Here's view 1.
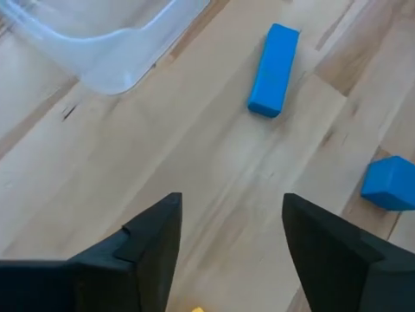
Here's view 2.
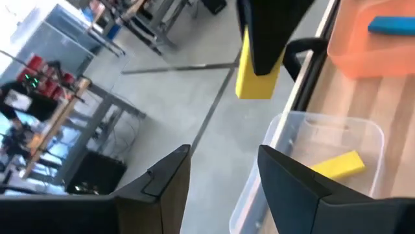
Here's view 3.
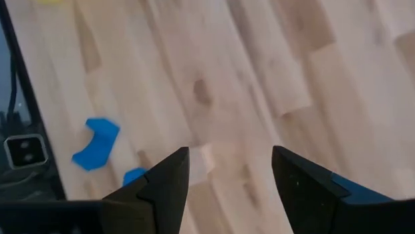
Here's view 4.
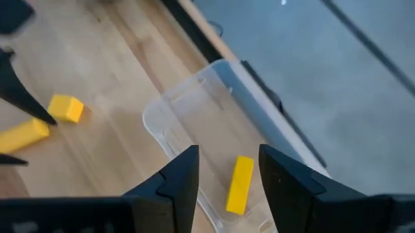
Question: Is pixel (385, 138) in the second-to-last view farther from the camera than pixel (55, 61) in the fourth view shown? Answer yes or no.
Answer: no

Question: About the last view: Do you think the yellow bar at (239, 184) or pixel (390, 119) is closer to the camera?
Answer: yellow bar at (239, 184)

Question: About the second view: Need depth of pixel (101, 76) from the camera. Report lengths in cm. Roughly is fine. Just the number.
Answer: 501

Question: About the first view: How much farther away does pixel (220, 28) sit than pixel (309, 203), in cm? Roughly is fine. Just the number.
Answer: 15

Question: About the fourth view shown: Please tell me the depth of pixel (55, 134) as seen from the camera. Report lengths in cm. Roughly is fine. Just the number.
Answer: 31

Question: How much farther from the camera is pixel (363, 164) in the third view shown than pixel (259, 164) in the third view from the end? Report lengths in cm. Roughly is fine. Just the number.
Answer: 11

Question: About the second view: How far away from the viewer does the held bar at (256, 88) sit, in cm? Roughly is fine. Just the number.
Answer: 17

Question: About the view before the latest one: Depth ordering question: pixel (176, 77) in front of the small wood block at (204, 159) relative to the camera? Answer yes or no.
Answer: no

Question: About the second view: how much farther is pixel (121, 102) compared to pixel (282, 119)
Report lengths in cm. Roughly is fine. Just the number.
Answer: 253

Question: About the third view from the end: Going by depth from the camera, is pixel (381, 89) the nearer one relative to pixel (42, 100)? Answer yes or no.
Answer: yes

